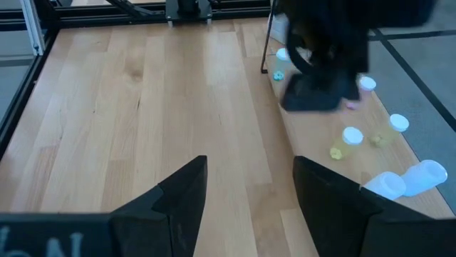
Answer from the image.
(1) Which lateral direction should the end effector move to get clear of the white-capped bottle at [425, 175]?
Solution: Left.
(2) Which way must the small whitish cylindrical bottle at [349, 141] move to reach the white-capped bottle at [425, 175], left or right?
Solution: Right.
